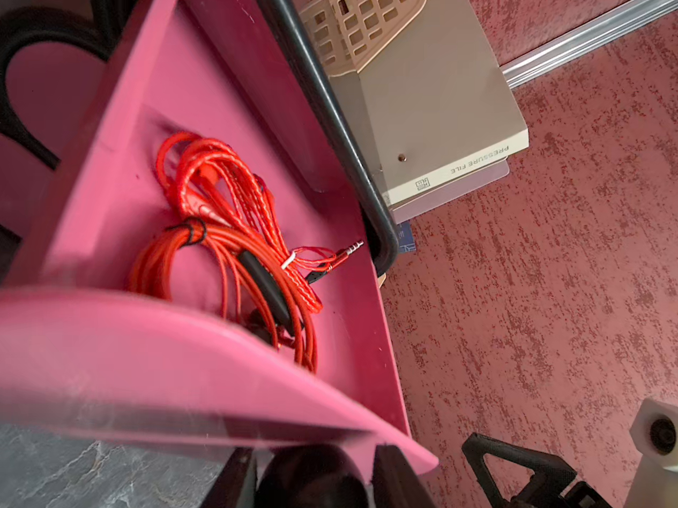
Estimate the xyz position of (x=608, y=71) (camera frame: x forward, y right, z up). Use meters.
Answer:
(0.671, 0.469, 0.300)

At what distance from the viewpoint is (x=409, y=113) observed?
1.264ft

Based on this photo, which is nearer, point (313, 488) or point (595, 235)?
point (313, 488)

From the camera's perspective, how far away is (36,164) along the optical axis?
0.151 m

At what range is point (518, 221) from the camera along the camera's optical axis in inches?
26.88

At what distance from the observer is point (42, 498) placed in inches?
6.34

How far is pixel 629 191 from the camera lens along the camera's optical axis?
25.09 inches

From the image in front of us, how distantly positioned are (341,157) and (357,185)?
0.056 feet

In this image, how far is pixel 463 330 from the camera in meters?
0.687

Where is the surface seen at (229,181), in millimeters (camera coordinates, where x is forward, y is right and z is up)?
(131, -41, 25)

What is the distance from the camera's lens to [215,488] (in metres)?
0.075

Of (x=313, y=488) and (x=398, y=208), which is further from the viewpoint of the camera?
(x=398, y=208)

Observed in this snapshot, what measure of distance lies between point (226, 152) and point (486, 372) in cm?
66.1

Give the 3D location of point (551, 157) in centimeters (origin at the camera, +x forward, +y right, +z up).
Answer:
(68.1, 38.0, 16.2)

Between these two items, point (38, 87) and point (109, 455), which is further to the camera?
point (109, 455)

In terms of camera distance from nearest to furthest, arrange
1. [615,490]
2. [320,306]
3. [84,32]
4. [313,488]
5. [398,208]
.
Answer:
1. [313,488]
2. [84,32]
3. [320,306]
4. [398,208]
5. [615,490]

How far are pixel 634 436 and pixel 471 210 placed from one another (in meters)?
0.509

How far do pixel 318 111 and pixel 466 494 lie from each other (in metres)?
0.712

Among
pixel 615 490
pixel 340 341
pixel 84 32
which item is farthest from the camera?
pixel 615 490

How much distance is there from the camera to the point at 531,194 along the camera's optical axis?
26.86 inches

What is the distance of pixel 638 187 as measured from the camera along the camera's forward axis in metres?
0.634

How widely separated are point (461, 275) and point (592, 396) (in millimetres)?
271

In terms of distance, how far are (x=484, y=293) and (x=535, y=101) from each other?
348mm
